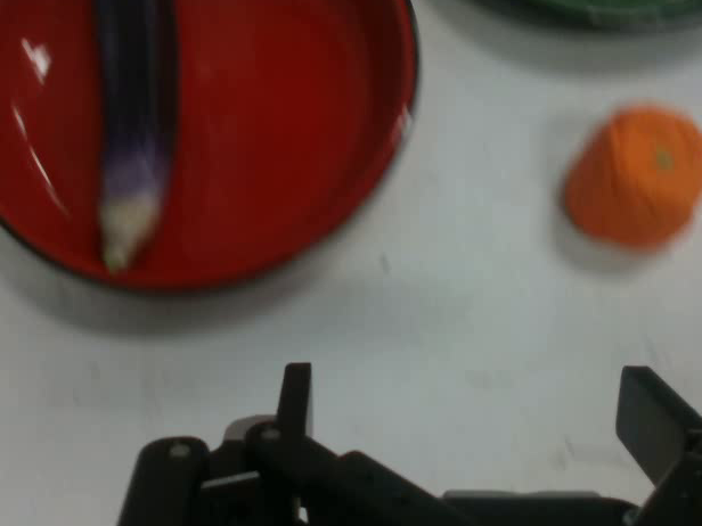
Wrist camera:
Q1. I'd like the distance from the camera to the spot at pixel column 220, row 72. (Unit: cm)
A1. 38.8

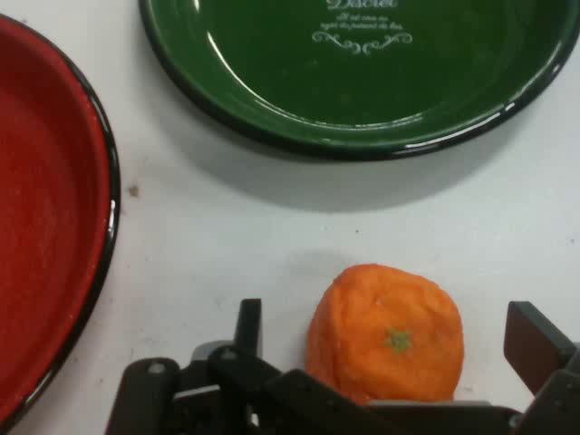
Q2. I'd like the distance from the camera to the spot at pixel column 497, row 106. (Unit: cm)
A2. 24.6

